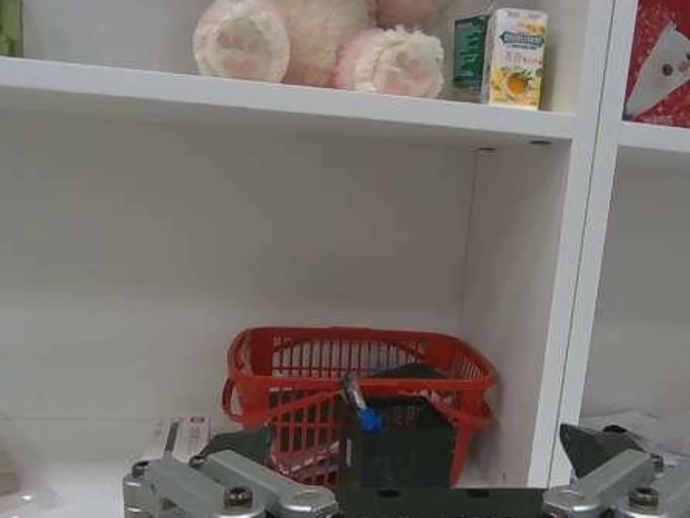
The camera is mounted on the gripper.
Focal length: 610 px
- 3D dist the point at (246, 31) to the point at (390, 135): 165 mm
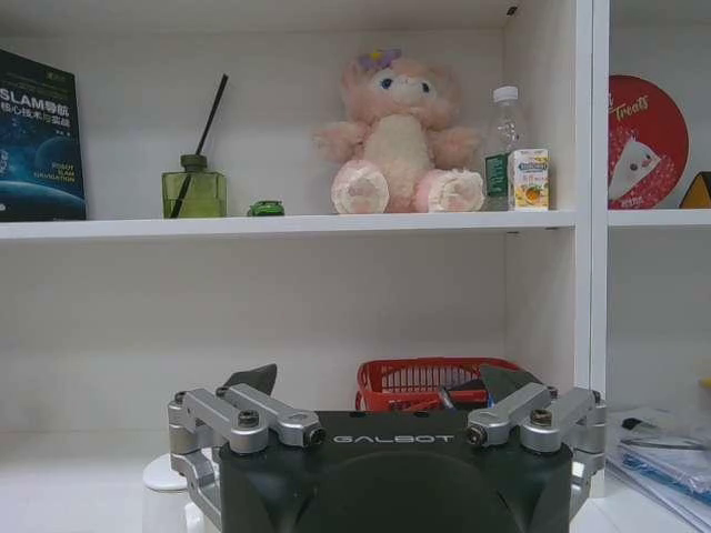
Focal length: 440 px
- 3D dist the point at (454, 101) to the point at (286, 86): 275 mm
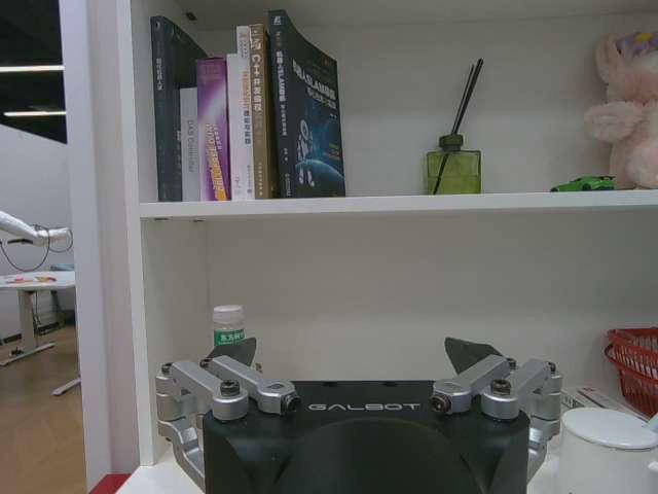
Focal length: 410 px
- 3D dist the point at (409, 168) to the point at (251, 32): 350 mm
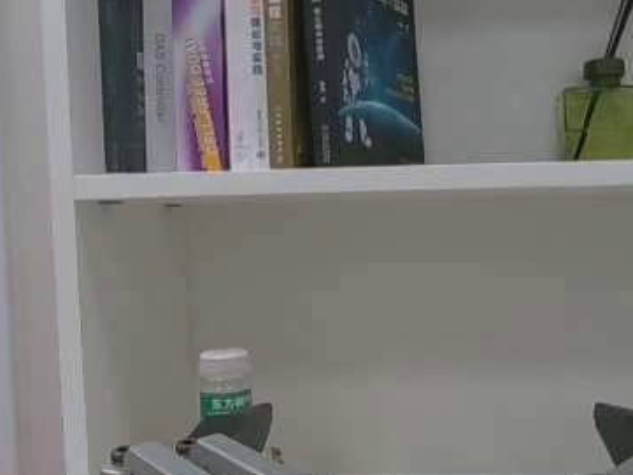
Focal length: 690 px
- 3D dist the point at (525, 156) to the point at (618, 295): 176 mm
